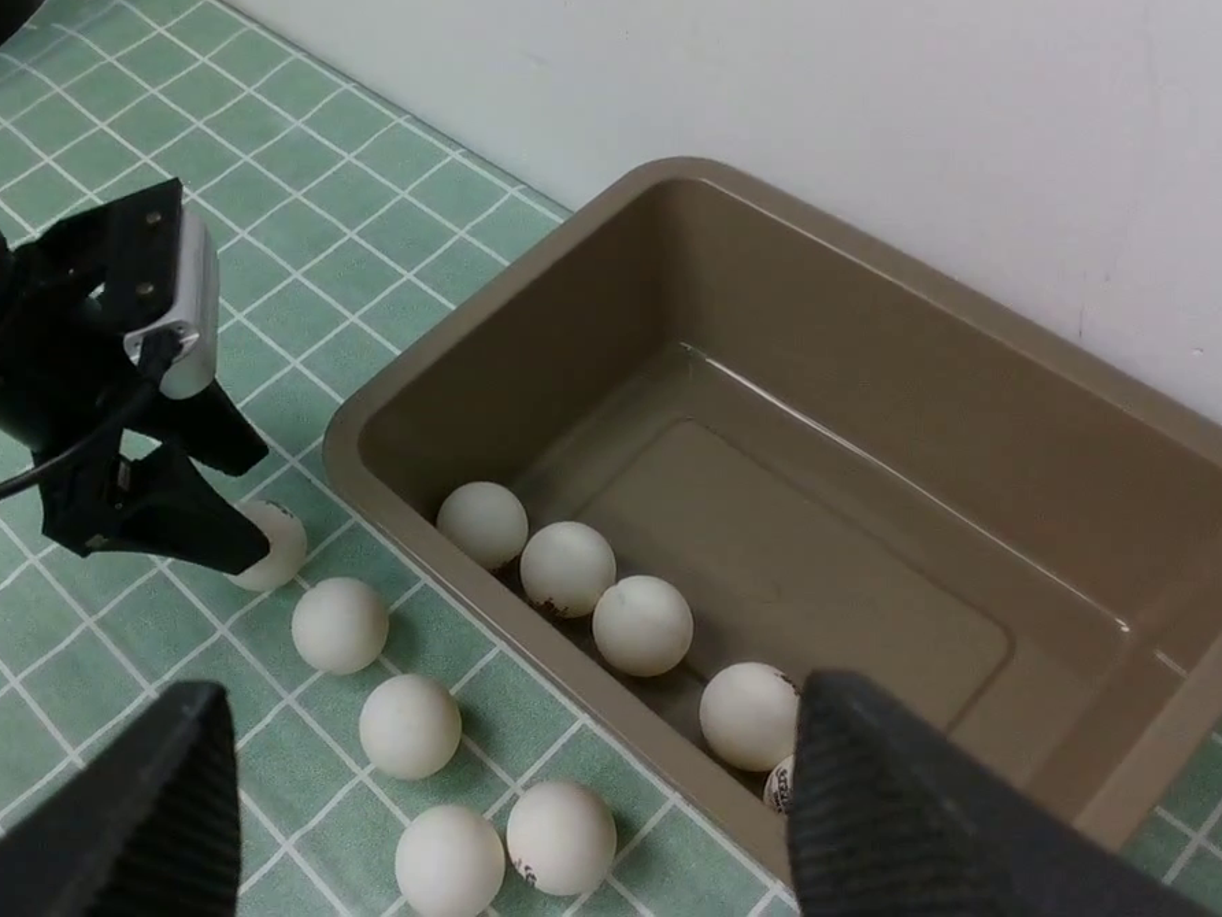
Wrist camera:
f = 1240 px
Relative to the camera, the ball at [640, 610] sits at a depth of 50.4 cm.
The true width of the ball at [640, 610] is 4.1 cm.
